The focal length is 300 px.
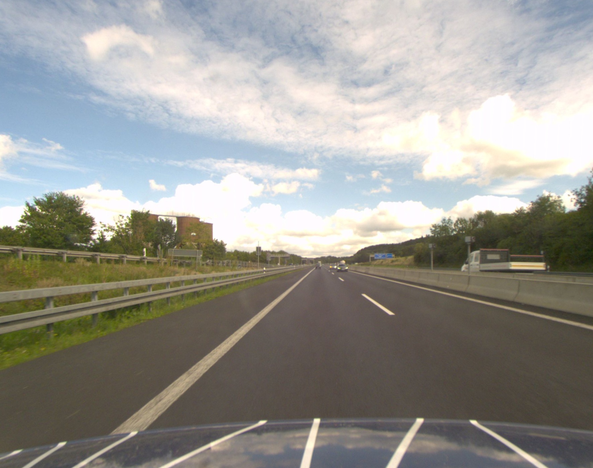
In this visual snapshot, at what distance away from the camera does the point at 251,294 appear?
55.3 feet

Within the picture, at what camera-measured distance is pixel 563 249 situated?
30872mm

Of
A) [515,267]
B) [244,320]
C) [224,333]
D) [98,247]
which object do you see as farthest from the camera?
[98,247]

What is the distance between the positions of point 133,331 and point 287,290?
36.0 feet

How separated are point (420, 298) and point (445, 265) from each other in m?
55.7

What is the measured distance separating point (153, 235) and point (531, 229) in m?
55.5

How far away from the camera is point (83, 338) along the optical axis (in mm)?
7910

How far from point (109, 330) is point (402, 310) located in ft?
28.7

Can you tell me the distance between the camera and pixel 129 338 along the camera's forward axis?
24.4ft

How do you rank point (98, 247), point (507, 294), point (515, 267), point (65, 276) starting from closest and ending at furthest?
point (507, 294)
point (65, 276)
point (515, 267)
point (98, 247)

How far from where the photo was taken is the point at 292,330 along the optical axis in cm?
748

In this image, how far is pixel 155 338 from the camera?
23.9 feet

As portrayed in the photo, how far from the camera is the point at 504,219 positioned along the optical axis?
1834 inches

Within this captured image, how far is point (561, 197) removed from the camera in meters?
40.4

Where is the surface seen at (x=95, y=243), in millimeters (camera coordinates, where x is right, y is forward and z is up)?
(-24901, 40161, -1440)

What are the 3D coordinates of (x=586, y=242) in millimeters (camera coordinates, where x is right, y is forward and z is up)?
(27214, 26649, -820)

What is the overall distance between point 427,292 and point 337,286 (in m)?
6.70

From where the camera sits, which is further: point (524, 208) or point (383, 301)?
point (524, 208)

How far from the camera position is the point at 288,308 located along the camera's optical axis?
443 inches

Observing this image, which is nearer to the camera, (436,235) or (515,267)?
(515,267)

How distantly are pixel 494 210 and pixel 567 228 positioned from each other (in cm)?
1762

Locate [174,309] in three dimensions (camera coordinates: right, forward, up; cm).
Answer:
(-442, 1130, -281)
